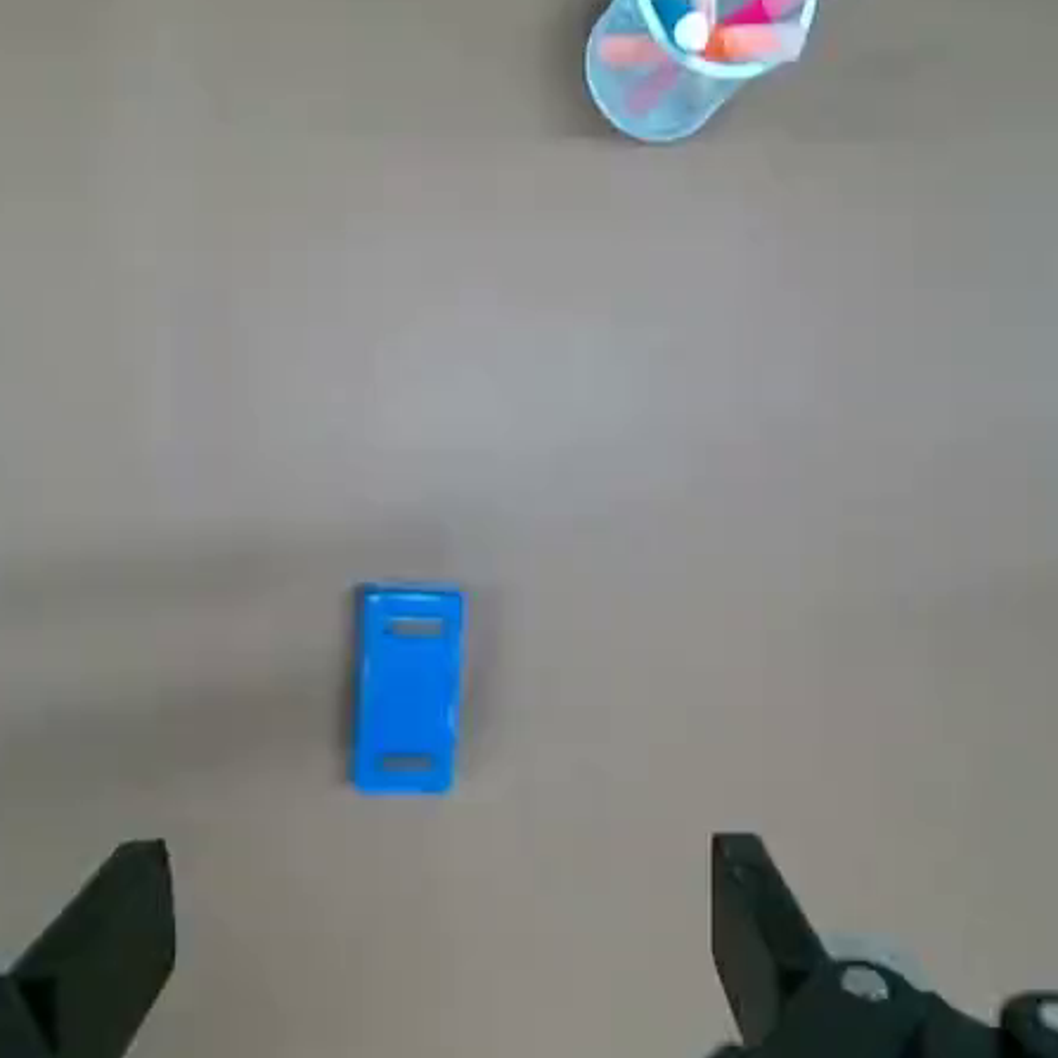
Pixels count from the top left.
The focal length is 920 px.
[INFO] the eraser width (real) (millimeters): 57
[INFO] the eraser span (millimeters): 110
